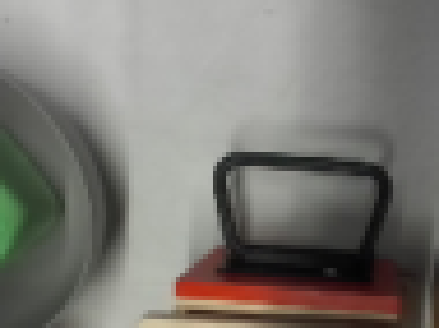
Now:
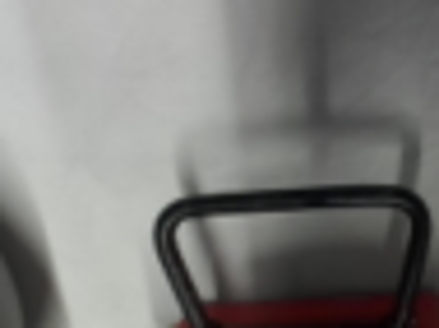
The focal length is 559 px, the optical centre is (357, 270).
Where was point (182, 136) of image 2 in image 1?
[238, 126]
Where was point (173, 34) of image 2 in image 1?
[246, 61]
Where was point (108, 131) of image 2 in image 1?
[191, 116]
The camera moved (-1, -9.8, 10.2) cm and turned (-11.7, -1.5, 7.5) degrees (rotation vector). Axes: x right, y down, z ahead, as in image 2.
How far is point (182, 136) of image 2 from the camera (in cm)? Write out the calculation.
In image 1: (238, 126)
Lens distortion: small
Without the rotation = (238, 126) rotated by (11.7, 1.5, -7.5) degrees = (218, 15)
Parallax in y = 15 - 136 = -121 px
Pixels from centre = 15 - 270 = -255 px
Depth = (focal length × move down - pixels from centre × move ahead) / parallax = (559 × (-9.8) - (-255) × 10.2) / (-121) = (-5478.2 - (-2601)) / (-121) = -2877.2 / (-121) = 23.8 cm
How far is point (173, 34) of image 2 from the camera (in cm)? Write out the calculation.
In image 1: (246, 61)
Lens distortion: small
Without the rotation = (246, 61) rotated by (11.7, 1.5, -7.5) degrees = (214, -62)
Parallax in y = -62 - 34 = -96 px
Pixels from centre = -62 - 270 = -332 px
Depth = (focal length × move down - pixels from centre × move ahead) / parallax = (559 × (-9.8) - (-332) × 10.2) / (-96) = (-5478.2 - (-3386.4)) / (-96) = -2091.8 / (-96) = 21.8 cm
